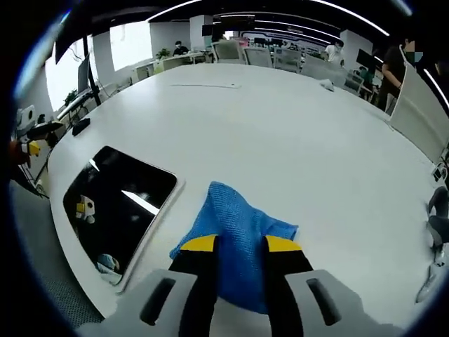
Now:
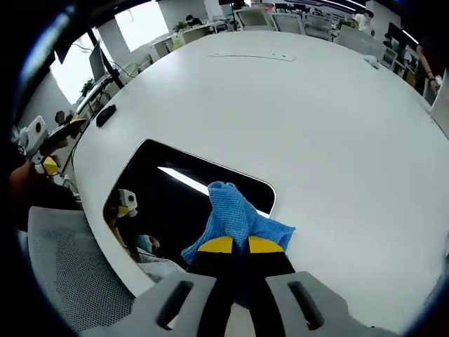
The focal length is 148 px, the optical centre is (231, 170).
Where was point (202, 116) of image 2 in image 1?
[149, 131]
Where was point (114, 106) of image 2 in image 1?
[89, 119]
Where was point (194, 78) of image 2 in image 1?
[155, 102]
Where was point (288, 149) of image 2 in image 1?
[205, 151]
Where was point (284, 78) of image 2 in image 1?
[225, 101]
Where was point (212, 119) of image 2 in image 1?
[156, 132]
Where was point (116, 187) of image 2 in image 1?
[79, 181]
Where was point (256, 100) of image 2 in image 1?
[193, 118]
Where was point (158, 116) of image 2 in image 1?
[120, 130]
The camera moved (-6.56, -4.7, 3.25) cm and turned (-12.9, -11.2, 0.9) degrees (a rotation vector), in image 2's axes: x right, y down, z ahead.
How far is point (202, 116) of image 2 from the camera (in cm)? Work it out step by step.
In image 1: (149, 131)
Lens distortion: too large to triangulate
Depth: about 22.2 cm
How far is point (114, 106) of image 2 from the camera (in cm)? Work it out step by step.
In image 1: (89, 119)
Lens distortion: too large to triangulate
Depth: about 35.8 cm
